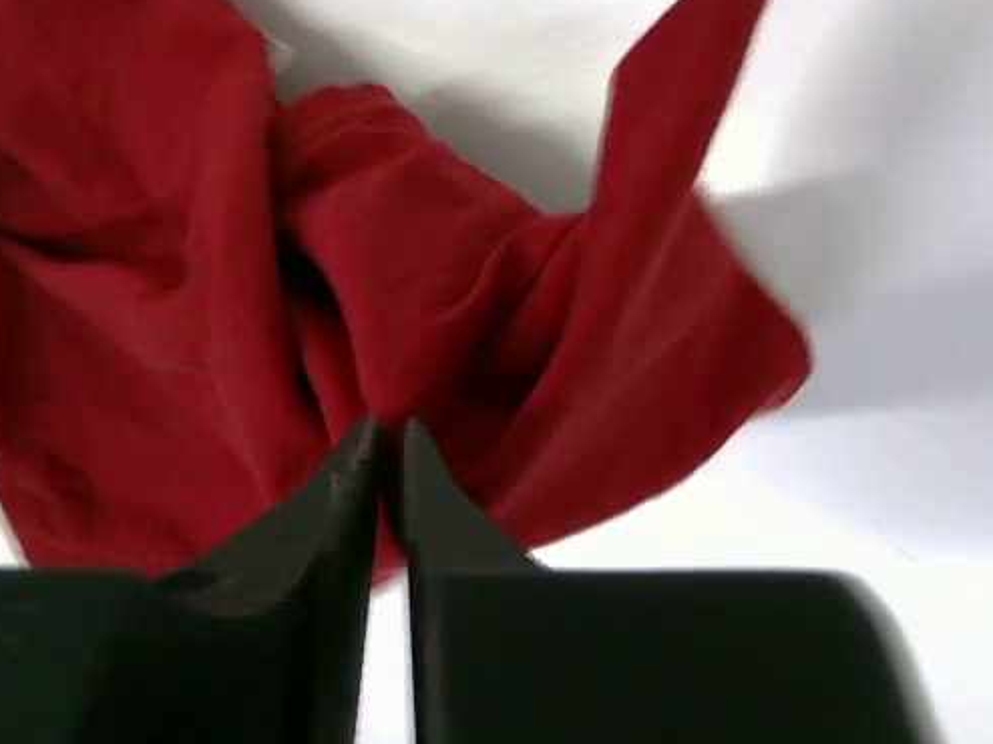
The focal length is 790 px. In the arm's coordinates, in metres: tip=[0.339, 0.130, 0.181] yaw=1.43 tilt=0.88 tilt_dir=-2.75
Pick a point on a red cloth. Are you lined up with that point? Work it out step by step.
Red cloth: pixel (469, 316)
Spot straight below the gripper: (510, 389)
Gap right in the image ≈ -0.011 m
Gap up in the image ≈ 0.018 m
Image right, in the arm's axes = (cos(yaw), sin(yaw)) = (cos(1.43), sin(1.43)) = (0.140, 0.990)
Image up, in the arm's axes = (-sin(yaw), cos(yaw)) = (-0.990, 0.140)
Move = gap right * image right + gap up * image up = -0.011 * (0.140, 0.990) + 0.018 * (-0.990, 0.140) = (-0.019, -0.008) m
Target = tip + move = (0.339, 0.130) + (-0.019, -0.008) = (0.320, 0.122) m
Length of the move = sqrt((-0.019)^2 + (-0.008)^2) = 0.021 m
Lined up (within 0.02 m)? 0.021 >= 0.02, so no
